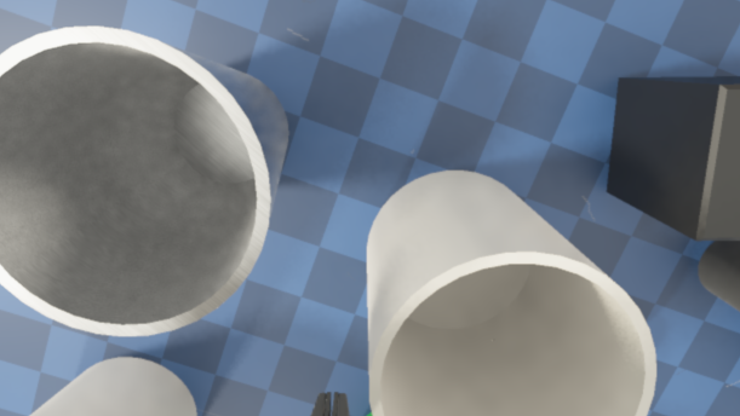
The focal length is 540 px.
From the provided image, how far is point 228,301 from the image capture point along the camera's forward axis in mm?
249

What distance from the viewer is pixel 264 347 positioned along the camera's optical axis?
256mm

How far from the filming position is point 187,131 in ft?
0.74

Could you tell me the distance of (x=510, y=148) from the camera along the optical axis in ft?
0.76

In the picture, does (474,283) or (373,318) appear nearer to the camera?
(373,318)

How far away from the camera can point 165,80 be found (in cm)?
18.8

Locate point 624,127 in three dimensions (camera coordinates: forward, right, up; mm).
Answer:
(219, 103, 32)

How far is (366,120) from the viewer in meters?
0.23

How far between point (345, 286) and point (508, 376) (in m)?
0.08

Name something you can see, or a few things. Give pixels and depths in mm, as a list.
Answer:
- cap (734, 275): 224 mm
- block (690, 154): 174 mm
- mug (495, 317): 247 mm
- cup (126, 178): 185 mm

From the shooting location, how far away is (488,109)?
22.8 cm

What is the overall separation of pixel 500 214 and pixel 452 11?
95 millimetres

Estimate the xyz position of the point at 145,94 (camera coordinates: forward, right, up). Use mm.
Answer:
(187, -77, 39)

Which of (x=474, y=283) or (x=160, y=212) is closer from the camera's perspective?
(x=160, y=212)

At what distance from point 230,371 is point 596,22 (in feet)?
0.73

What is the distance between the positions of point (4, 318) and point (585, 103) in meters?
0.28

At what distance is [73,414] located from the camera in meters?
0.20
